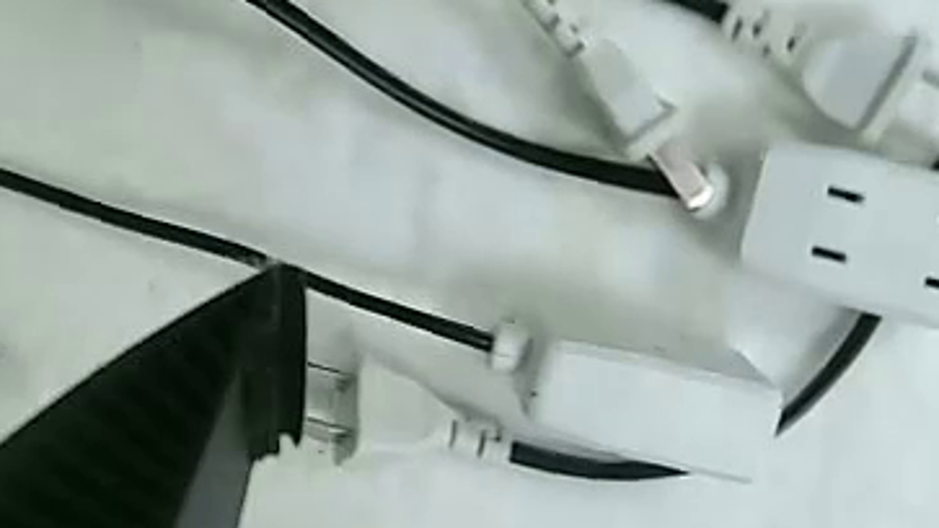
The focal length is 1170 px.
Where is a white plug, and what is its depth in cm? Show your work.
Position in the image: (880, 236)
Opposite edges: (850, 307), (888, 162)
Span in pixels = √((888 - 850)² + (307 - 162)²) = 150 px
Physical span ≈ 2.9 cm
Distance = focal length · physical span / span in pixels = 1170 · 2.9 / 150 = 22.6 cm
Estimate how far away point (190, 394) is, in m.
0.110
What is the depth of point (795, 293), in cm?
24.7
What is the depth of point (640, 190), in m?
0.237
